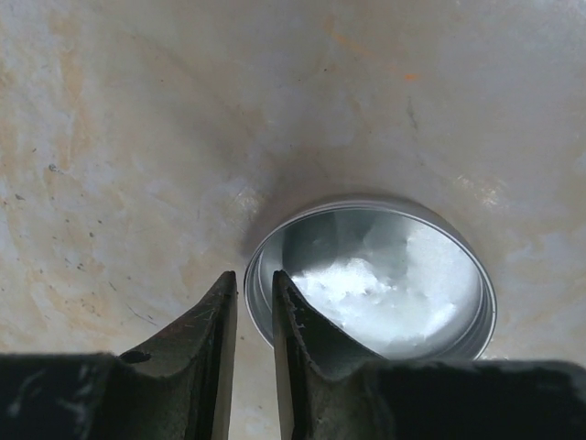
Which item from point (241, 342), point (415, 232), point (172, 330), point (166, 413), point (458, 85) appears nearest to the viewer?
point (166, 413)

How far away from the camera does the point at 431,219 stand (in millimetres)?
125

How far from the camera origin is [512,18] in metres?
0.098

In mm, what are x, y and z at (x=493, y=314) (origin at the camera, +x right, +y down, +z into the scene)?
(67, 32, 136)

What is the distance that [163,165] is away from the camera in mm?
142

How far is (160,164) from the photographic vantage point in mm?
142

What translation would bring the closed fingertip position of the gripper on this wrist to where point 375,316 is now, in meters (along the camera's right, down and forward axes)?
(0.045, 0.015, 0.004)

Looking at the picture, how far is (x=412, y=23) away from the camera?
0.337 feet

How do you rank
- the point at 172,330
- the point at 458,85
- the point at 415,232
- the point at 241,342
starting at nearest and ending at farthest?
the point at 172,330, the point at 458,85, the point at 415,232, the point at 241,342

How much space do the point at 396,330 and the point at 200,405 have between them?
105mm

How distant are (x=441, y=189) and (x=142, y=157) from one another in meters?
0.103

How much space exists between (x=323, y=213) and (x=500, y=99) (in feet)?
0.194

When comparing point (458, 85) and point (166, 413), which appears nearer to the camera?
point (166, 413)

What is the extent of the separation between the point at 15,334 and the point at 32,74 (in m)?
0.172

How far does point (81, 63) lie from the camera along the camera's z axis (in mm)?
128

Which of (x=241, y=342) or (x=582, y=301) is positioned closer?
(x=582, y=301)

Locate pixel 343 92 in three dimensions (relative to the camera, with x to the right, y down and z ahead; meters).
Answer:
(0.014, -0.037, 0.115)

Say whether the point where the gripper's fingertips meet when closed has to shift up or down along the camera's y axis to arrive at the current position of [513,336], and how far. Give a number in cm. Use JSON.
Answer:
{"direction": "down", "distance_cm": 2.0}

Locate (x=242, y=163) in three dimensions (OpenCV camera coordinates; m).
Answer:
(-0.017, -0.019, 0.134)

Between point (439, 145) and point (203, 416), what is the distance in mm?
94

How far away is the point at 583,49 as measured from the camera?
98mm

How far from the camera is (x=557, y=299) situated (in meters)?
0.133

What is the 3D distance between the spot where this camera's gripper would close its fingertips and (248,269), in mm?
5

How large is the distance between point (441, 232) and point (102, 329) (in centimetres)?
17.6

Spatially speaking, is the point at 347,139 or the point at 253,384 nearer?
the point at 347,139

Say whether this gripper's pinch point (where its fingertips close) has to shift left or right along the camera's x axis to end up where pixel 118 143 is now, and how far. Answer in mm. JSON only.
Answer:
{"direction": "left", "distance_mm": 50}

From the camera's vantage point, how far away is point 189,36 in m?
0.116
